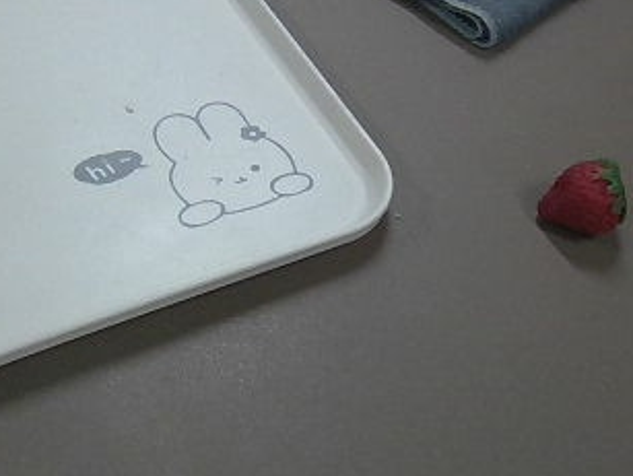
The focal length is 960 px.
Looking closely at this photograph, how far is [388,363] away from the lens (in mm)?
354

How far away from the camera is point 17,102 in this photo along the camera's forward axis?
0.420 metres

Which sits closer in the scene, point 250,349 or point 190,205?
point 250,349

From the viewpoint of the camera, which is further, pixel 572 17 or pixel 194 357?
pixel 572 17

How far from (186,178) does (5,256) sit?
0.079 metres

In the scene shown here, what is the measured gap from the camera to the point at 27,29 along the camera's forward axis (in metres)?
0.451

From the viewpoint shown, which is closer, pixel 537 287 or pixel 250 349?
pixel 250 349

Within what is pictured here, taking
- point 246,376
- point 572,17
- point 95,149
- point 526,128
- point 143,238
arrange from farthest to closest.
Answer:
point 572,17 → point 526,128 → point 95,149 → point 143,238 → point 246,376

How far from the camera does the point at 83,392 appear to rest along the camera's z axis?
33.4 cm

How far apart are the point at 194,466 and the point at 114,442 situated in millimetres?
28

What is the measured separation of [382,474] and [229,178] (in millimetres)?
146

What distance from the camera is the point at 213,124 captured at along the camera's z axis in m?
0.425

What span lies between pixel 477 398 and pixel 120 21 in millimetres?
248

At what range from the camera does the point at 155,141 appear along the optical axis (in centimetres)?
41.5

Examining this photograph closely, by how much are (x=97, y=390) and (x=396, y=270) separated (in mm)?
125

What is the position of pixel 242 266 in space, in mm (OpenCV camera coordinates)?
(-28, 11, 367)

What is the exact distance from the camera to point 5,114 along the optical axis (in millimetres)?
415

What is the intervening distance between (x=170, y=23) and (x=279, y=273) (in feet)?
0.508

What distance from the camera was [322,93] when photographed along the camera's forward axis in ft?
1.425

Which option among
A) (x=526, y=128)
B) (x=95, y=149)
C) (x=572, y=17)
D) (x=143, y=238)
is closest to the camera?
(x=143, y=238)

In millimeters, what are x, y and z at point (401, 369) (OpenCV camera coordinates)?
(31, 49, 354)

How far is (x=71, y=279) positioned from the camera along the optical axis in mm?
363

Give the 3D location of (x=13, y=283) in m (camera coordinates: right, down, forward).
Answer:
(-0.111, 0.017, 0.360)
